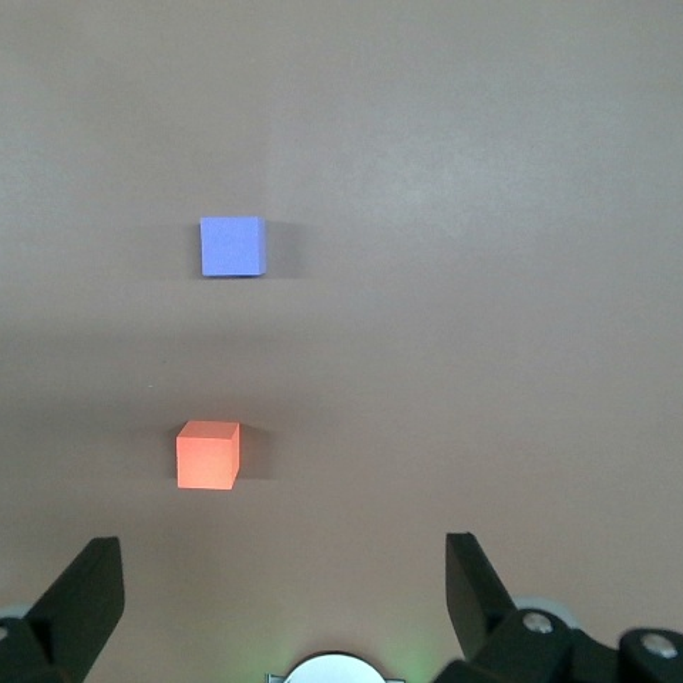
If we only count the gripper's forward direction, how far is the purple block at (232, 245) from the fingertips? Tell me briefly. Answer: 421 millimeters.
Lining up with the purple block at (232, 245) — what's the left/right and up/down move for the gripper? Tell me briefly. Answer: Approximately 76 millimeters left and 113 millimeters up.
